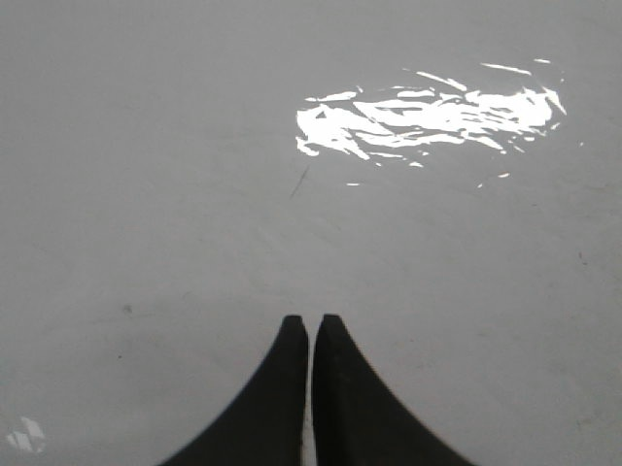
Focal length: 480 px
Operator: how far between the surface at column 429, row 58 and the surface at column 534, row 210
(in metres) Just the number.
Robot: 0.086
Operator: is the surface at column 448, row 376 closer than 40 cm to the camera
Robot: Yes
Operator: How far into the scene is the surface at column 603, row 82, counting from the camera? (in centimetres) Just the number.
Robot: 23.0
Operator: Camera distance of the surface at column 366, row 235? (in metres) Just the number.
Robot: 0.201
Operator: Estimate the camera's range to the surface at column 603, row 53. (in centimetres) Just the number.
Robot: 23.5
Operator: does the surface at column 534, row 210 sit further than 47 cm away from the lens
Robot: No
